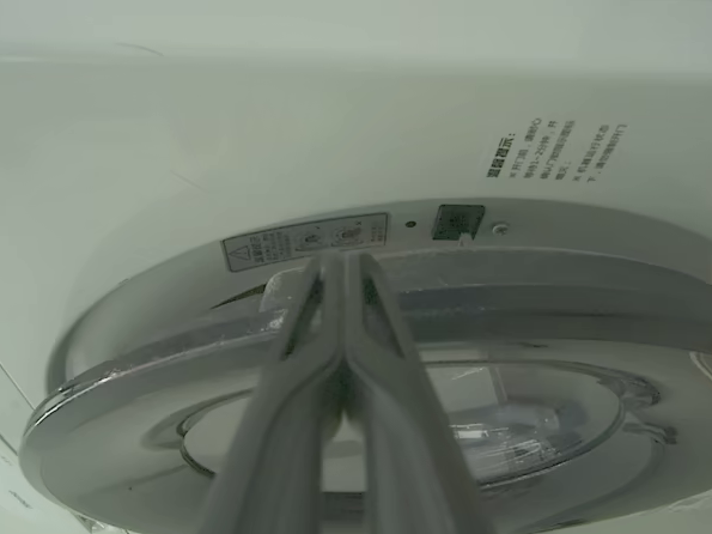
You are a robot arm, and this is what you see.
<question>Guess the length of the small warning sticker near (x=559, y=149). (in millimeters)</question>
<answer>About 47 mm, I think.</answer>
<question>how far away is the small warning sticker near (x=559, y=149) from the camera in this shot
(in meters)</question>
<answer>Close to 0.217 m.</answer>
